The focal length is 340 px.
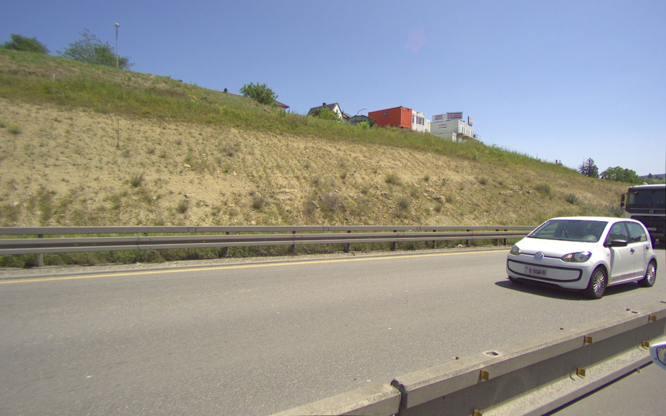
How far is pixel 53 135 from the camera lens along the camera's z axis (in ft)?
46.6

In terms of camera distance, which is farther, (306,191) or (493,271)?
(306,191)

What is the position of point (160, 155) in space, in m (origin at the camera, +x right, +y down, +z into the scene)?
(-8.04, -2.41, 15.70)

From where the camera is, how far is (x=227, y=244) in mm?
9380

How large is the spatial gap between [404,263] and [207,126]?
1521 centimetres

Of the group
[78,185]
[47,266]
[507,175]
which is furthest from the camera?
[507,175]

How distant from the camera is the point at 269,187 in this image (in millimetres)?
16305

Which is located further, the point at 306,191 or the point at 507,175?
the point at 507,175

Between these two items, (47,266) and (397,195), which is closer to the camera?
(47,266)

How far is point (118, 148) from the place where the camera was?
49.1 feet

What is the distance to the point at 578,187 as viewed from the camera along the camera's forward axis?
3670 centimetres

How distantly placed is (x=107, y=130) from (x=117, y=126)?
626mm

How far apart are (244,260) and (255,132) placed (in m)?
13.9

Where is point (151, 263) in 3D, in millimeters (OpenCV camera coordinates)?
(-4276, 1195, 7934)

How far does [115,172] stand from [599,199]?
1669 inches

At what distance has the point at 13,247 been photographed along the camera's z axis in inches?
275

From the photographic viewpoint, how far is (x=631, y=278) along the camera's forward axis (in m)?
7.73

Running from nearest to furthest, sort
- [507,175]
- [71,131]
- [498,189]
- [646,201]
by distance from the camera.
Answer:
[71,131] < [646,201] < [498,189] < [507,175]

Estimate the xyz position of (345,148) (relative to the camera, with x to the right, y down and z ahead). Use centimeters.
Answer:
(67, -412, 2374)

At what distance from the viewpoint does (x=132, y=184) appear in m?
13.3

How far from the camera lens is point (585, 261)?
6.49m

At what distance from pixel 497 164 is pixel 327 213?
24.3 meters

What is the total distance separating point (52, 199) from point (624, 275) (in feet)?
52.4
